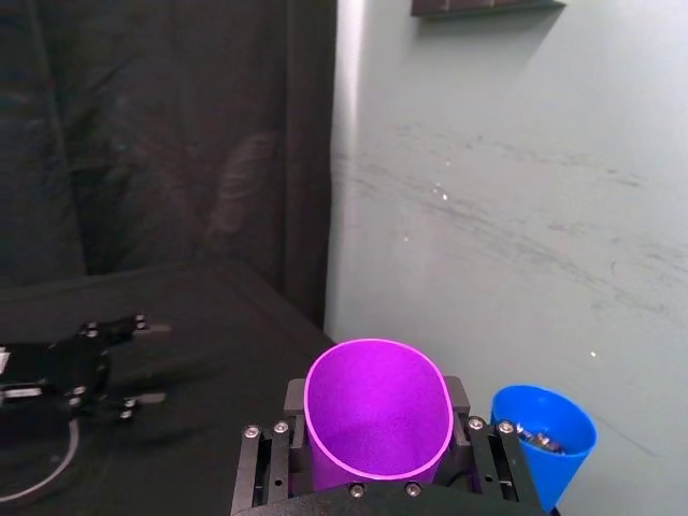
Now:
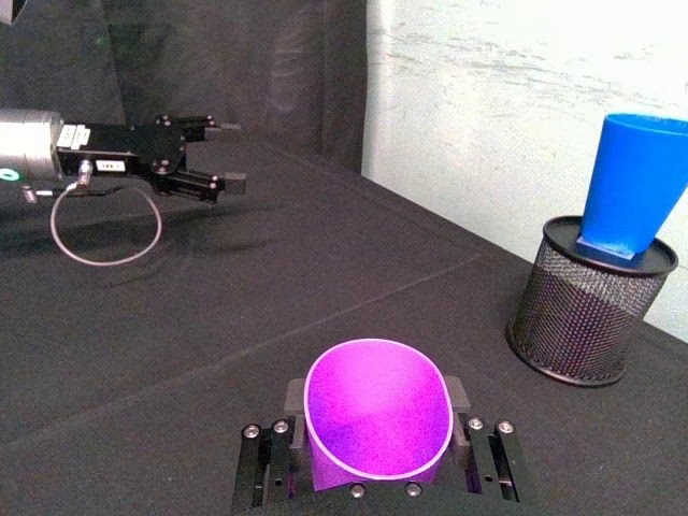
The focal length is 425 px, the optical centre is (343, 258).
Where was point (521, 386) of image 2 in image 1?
out of view
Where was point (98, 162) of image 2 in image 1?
[11, 391]
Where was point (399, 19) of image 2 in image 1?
[361, 150]
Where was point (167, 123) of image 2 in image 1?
[92, 333]
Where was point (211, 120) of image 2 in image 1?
[140, 322]
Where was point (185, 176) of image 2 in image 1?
[98, 405]
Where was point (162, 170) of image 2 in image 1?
[76, 400]
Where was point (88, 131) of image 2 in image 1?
[7, 355]
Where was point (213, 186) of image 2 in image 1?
[128, 414]
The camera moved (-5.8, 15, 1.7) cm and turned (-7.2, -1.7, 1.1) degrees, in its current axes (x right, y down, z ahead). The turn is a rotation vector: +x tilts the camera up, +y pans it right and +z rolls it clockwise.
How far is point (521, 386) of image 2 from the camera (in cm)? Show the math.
Same point in image 1: out of view, so can't triangulate
Depth by eye ≈ 30.1 cm
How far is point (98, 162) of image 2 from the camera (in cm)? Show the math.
Same point in image 1: (11, 391)
Lens distortion: small
With the camera's turn undone = (11, 391) rotated by (7.2, 1.7, -1.1) degrees = (43, 338)
Shift in y = 338 - 162 = 176 px
Pixels from centre = 338 - 258 = 80 px
Depth = (focal length · move down - pixels from centre · move ahead) / shift = (425 · 15 - 80 · 1.7) / 176 = (6375 - 136) / 176 = 6239 / 176 = 35.4 cm
